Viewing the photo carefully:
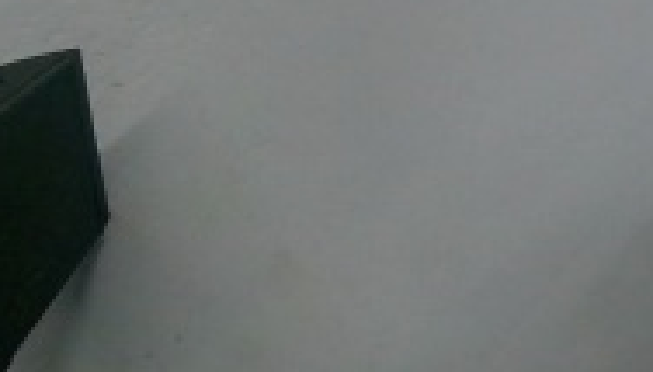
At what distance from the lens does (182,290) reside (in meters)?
0.098

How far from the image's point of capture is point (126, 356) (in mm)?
97

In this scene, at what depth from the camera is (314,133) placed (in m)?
0.102

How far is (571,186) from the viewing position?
9.7 centimetres

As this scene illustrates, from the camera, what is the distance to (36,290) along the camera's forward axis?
0.080 meters

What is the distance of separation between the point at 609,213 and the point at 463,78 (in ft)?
0.088

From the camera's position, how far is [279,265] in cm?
9.8

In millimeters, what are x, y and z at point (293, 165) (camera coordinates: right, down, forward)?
(-4, -3, 101)

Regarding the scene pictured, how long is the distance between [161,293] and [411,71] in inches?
1.71

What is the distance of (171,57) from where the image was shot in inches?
4.25

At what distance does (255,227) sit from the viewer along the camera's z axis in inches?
3.92

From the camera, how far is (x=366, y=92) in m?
0.104

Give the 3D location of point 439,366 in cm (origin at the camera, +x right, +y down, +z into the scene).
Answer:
(1.4, 2.1, 9.2)

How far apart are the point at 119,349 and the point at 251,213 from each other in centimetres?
2.2

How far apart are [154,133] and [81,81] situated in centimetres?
2.1

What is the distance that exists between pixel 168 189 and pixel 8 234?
0.029 metres

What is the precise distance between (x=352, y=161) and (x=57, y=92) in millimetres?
38

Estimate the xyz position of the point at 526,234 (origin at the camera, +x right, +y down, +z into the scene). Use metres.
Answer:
(0.026, 0.006, 0.096)
